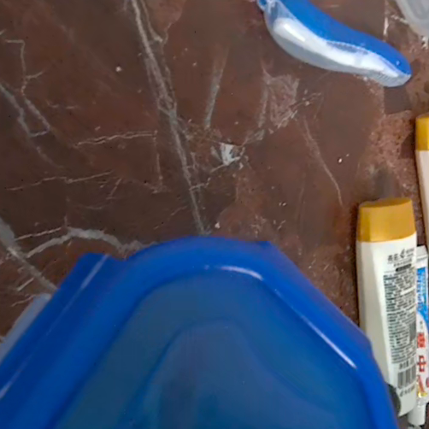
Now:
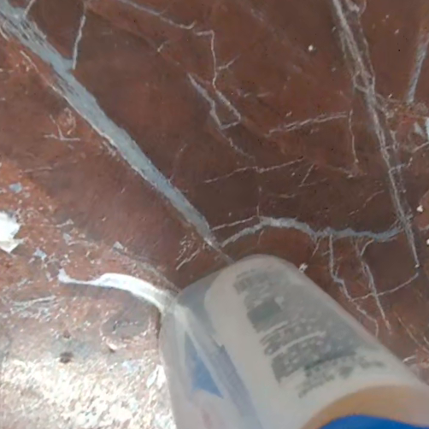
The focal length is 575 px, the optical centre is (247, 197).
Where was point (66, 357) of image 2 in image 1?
out of view
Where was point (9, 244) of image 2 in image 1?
out of view
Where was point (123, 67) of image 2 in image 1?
out of view
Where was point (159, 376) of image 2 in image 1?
out of view
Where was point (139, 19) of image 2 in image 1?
out of view
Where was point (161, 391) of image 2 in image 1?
out of view
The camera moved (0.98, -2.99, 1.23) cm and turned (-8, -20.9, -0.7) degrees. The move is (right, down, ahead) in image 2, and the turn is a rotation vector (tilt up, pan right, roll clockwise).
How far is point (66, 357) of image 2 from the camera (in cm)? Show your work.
Same point in image 1: out of view, so can't triangulate
Depth by eye ≈ 22.1 cm
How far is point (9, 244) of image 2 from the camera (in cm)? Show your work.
Same point in image 1: out of view, so can't triangulate
Depth by eye ≈ 20.6 cm
